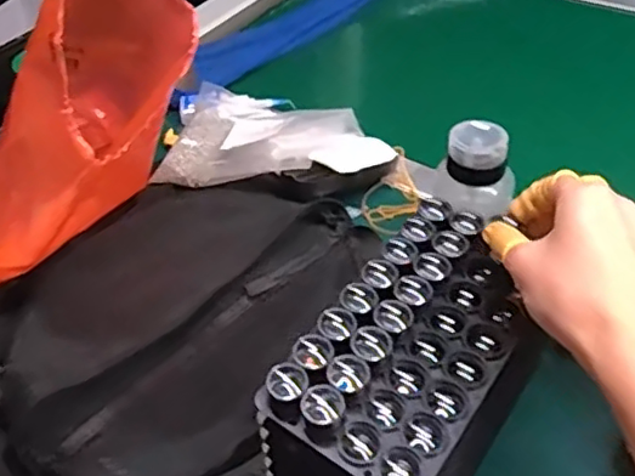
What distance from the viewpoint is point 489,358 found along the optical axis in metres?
0.416

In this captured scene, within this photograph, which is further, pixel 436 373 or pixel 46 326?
pixel 46 326

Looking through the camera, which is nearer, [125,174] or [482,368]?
[482,368]

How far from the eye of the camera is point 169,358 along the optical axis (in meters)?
0.524

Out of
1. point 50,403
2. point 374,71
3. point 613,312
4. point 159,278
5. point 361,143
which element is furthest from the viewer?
point 374,71

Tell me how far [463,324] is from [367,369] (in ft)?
0.230

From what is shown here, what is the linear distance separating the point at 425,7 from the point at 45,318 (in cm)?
70.6

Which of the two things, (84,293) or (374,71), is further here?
(374,71)

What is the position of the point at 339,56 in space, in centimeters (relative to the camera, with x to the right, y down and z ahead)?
(3.2, -27.6, 103.8)

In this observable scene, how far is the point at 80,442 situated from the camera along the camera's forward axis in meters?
0.493

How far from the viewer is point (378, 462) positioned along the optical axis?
1.228ft

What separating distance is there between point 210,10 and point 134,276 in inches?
20.73

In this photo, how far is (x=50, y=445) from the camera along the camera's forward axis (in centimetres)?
49.4

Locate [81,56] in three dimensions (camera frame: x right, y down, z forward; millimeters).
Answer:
(-210, -161, 594)

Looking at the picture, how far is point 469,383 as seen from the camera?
0.407 meters

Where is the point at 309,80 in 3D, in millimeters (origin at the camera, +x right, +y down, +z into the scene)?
(-14, -241, 1050)

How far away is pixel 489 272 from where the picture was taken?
1.515ft

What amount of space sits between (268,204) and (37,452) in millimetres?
262

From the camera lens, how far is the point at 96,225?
1.911 feet

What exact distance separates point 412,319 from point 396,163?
27.4 cm

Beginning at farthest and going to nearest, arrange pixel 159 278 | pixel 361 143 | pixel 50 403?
1. pixel 361 143
2. pixel 159 278
3. pixel 50 403

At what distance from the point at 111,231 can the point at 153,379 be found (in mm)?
128

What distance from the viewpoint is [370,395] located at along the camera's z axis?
40.3 cm
